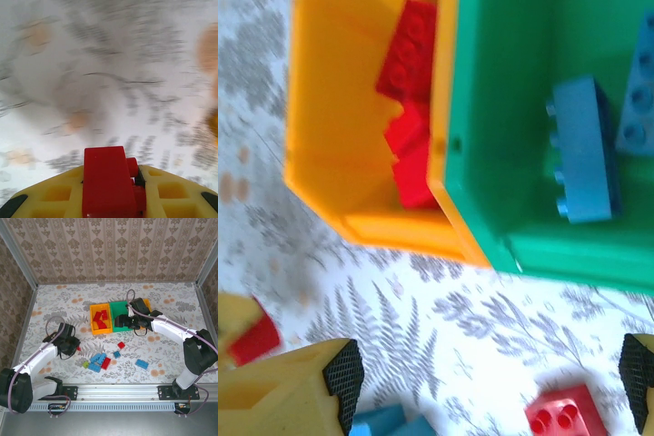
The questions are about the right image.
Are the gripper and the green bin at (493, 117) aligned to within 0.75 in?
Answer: No
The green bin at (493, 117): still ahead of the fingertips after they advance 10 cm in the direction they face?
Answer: No
